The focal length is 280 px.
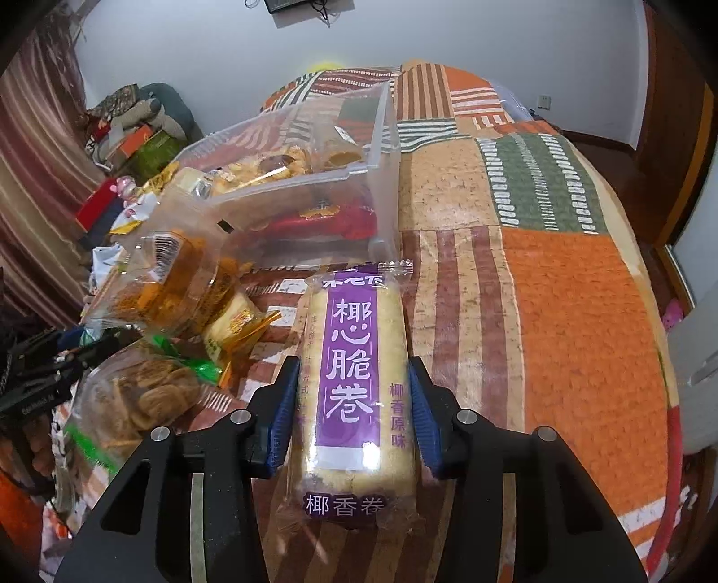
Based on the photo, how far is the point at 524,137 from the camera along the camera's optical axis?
7.60 inches

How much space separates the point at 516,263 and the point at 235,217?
0.176 m

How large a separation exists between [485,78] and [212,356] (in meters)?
0.746

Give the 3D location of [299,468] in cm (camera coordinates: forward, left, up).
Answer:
(8.1, 1.7, -5.8)

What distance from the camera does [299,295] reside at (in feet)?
0.565

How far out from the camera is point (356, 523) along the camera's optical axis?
71 millimetres

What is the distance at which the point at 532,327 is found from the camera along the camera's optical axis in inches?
4.73

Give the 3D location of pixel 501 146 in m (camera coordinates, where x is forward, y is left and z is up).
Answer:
(0.192, -0.133, 0.133)

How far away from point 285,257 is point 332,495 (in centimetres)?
15.5

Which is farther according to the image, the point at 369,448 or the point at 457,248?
the point at 457,248

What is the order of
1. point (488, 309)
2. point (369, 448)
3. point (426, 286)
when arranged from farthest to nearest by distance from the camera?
1. point (426, 286)
2. point (488, 309)
3. point (369, 448)

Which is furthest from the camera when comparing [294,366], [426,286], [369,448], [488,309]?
[426,286]

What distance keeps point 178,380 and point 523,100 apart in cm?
189.4

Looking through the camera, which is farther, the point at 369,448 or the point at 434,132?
the point at 434,132

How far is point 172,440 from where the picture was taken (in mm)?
61

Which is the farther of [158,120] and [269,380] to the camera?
[158,120]

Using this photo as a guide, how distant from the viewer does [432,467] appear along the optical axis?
6.7 centimetres

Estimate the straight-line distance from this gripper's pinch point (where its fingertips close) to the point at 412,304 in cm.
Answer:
5.1

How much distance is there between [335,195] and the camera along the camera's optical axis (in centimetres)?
13.4

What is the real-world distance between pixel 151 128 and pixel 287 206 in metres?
1.816

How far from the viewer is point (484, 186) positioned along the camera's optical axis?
0.600ft

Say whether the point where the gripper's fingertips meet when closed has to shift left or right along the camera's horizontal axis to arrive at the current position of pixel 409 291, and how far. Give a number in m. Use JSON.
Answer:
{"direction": "right", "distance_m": 0.033}

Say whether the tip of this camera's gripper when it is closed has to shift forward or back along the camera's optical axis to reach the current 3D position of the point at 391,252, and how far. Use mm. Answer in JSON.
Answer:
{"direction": "forward", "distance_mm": 39}

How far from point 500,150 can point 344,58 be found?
1.444m

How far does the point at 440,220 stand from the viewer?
0.604ft

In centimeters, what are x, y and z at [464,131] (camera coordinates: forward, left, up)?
(38.4, -19.3, 28.4)

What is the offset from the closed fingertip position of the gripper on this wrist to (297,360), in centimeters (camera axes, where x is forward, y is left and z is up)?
(-1.7, 2.3, 1.1)
